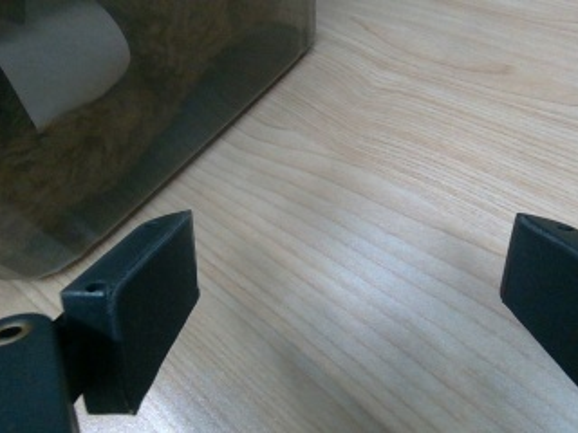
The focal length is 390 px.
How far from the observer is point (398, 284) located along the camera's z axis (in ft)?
0.441

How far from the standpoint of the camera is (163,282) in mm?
80

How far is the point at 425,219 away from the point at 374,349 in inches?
2.11

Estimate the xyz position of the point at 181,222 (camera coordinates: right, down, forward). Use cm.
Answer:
(-2.4, 0.1, 8.9)

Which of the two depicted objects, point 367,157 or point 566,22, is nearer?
point 367,157

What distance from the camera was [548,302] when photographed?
0.078 meters

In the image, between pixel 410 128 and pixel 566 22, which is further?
pixel 566 22

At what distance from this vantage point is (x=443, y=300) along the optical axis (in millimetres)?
129

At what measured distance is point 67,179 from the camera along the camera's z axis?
0.453ft

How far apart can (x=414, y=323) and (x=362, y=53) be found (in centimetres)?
15.2

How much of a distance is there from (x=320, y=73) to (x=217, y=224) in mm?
103

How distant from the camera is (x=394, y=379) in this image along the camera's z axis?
0.386 feet

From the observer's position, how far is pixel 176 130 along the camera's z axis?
0.164 metres

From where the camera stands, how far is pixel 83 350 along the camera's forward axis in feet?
0.219

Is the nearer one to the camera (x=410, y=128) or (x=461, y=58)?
(x=410, y=128)

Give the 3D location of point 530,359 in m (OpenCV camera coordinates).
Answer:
(0.073, 0.043, 0.114)

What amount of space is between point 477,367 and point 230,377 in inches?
3.02
